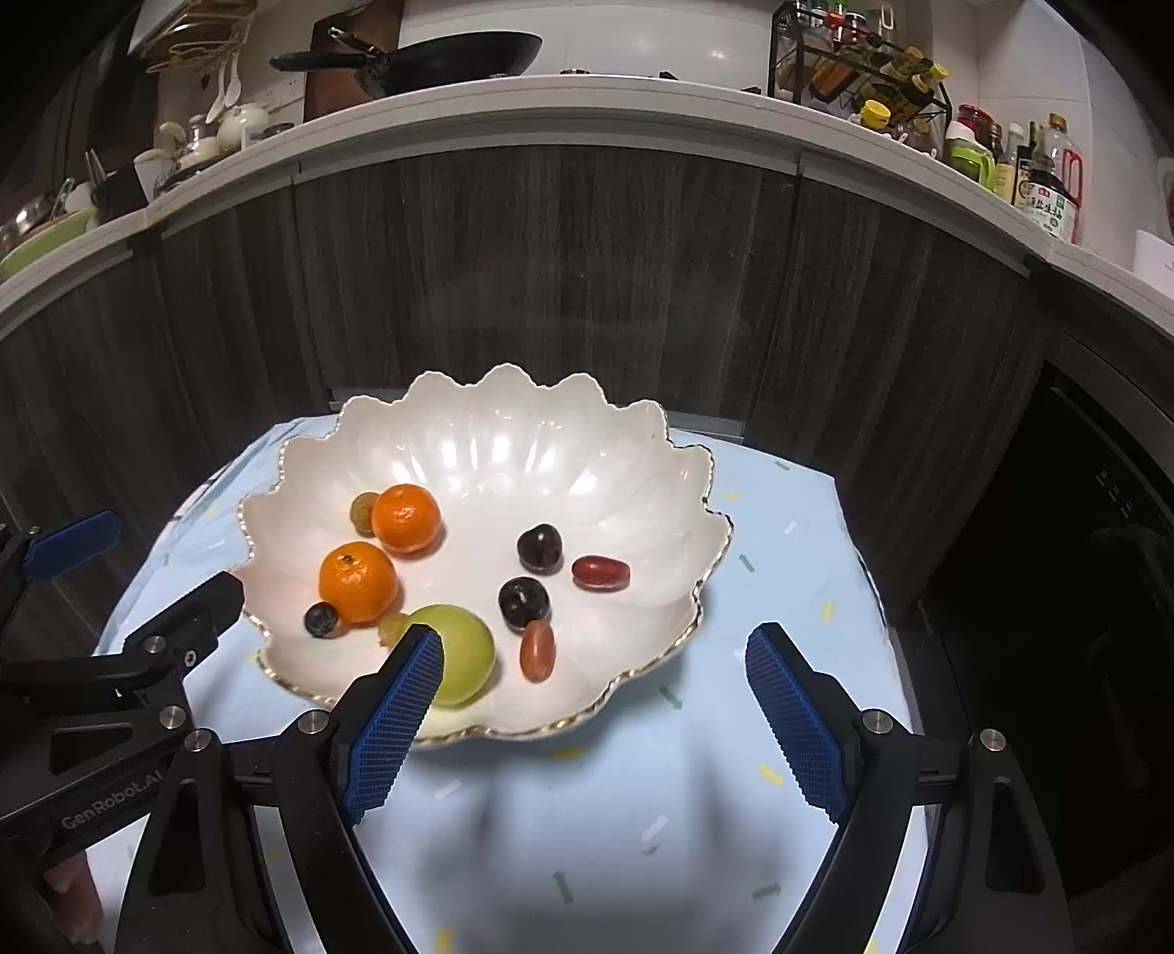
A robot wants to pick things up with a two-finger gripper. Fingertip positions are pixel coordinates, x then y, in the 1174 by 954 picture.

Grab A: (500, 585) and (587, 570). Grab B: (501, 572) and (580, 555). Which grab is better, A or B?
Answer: B

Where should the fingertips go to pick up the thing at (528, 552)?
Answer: [[485, 556], [597, 569]]

